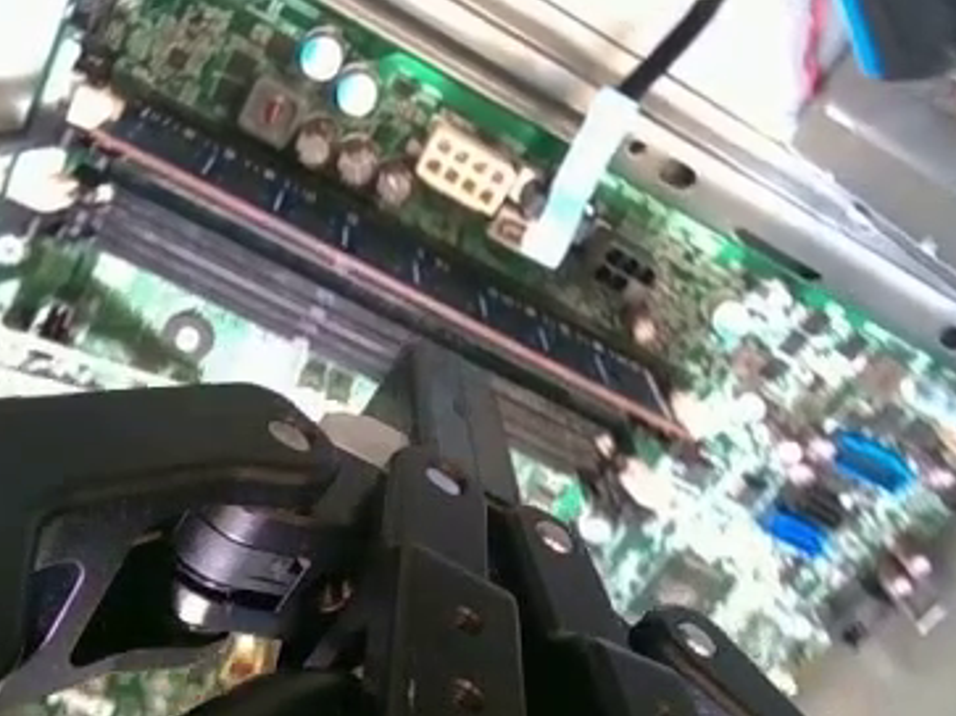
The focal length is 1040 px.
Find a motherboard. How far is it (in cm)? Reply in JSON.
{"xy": [280, 198], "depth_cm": 20.8}
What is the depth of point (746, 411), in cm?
25.2
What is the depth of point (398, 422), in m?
0.149
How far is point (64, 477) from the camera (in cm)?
8.8
